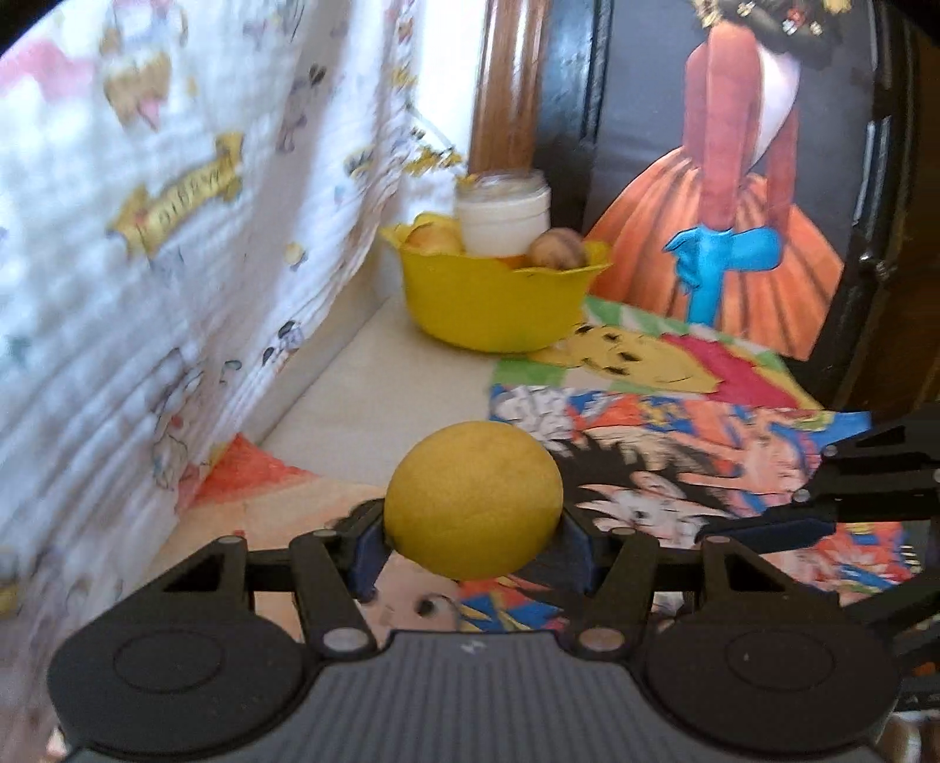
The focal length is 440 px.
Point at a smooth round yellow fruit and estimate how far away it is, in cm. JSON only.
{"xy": [474, 496], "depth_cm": 12.0}
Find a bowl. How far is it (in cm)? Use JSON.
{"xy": [474, 303], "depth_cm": 34.5}
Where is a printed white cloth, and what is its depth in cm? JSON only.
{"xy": [200, 162], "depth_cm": 11.0}
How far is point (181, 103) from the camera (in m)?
0.088
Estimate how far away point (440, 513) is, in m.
0.120
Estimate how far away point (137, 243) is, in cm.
9.4
